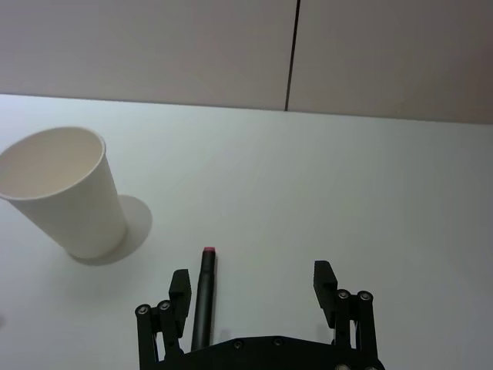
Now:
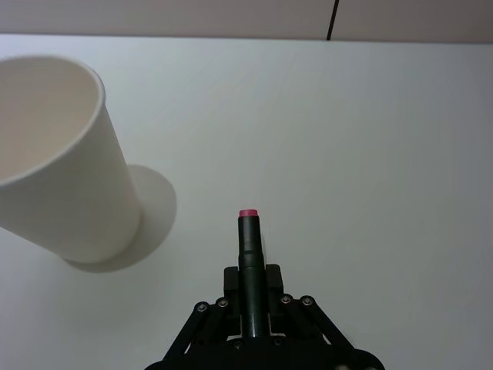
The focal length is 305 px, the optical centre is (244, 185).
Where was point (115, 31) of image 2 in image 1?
[128, 95]
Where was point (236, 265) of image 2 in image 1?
[186, 266]
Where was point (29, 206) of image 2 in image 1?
[56, 210]
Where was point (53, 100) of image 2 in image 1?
[76, 149]
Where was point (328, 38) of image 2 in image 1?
[286, 109]
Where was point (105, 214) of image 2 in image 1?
[99, 222]
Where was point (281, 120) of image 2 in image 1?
[236, 168]
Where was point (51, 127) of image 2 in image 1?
[73, 165]
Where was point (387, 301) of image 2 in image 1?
[286, 298]
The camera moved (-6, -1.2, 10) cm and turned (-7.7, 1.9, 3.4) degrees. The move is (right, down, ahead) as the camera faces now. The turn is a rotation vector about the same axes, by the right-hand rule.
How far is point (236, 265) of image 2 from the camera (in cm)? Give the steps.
Same point in image 1: (186, 266)
Lens distortion: small
Without the rotation = (186, 266) rotated by (7.7, -1.9, -3.4) degrees = (181, 227)
Parallax in x = 181 - 236 = -55 px
Pixels from centre = 181 - 244 = -63 px
Depth = (focal length · move right - pixels from centre · move ahead) / parallax = (305 · (-6) - (-63) · 10) / (-55) = (-1830 - (-630)) / (-55) = -1200 / (-55) = 21.8 cm
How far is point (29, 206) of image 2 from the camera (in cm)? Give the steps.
Same point in image 1: (56, 210)
Lens distortion: small
Without the rotation = (56, 210) rotated by (7.7, -1.9, -3.4) degrees = (43, 181)
Parallax in y = 181 - 206 = -25 px
Pixels from centre = 181 - 185 = -4 px
Depth = (focal length · move down - pixels from centre · move ahead) / parallax = (305 · (-1.2) - (-4) · 10) / (-25) = (-366 - (-40)) / (-25) = -326 / (-25) = 13.0 cm
